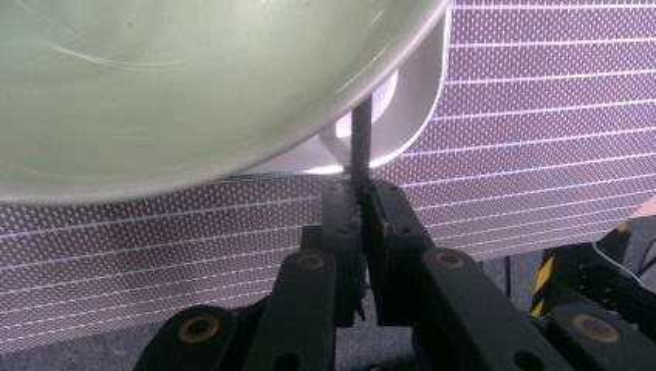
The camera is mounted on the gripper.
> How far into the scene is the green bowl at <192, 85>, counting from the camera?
Around 75 millimetres
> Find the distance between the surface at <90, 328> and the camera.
Around 147 millimetres
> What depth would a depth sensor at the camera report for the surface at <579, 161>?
Around 152 millimetres
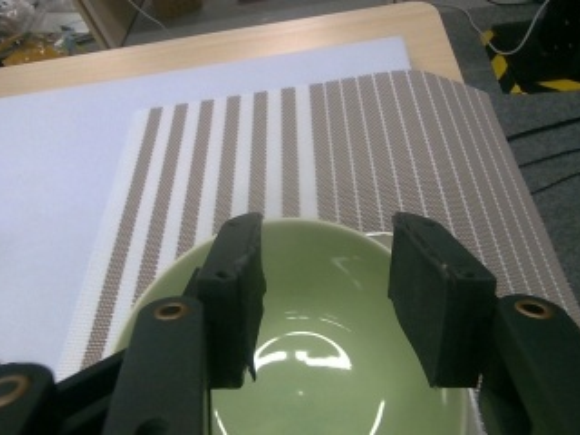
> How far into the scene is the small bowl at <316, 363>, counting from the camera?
Around 187 millimetres
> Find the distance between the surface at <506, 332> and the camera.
Around 63 millimetres
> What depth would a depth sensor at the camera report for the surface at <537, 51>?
Around 1263 millimetres
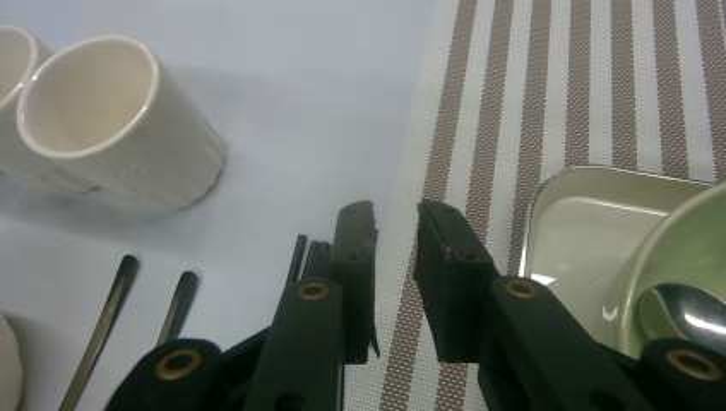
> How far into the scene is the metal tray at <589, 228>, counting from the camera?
Around 174 millimetres
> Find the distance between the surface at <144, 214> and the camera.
Around 208 millimetres
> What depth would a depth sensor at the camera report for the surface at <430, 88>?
Around 216 millimetres
